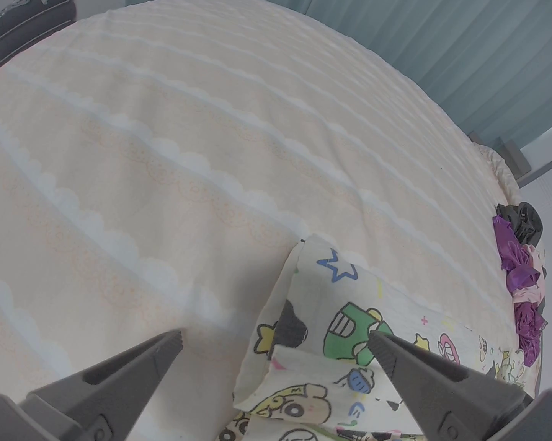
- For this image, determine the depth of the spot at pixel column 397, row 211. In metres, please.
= 0.198
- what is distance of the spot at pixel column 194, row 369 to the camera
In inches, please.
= 3.3
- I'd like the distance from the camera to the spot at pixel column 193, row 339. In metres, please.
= 0.090
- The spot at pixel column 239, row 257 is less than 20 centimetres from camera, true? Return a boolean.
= True
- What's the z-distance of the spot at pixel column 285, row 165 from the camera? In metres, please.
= 0.169
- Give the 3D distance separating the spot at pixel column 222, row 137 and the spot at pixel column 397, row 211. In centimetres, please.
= 19.2
